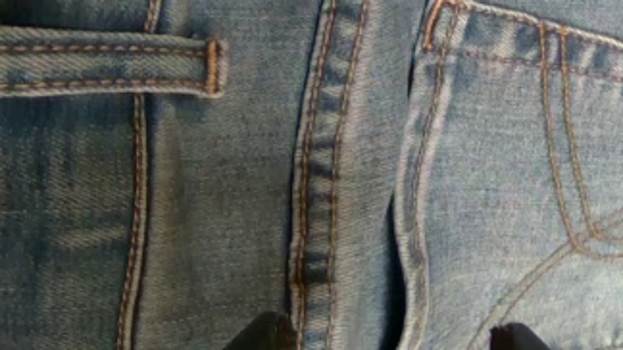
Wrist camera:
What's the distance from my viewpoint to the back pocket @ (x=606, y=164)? 6.9 inches
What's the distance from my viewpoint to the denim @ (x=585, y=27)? 6.0 inches
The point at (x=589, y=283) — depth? 8.1 inches
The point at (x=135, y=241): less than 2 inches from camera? no
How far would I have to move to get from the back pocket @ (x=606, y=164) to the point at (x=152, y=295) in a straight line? 5.1 inches
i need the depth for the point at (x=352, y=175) 5.6 inches
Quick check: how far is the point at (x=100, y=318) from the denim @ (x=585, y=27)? 5.2 inches
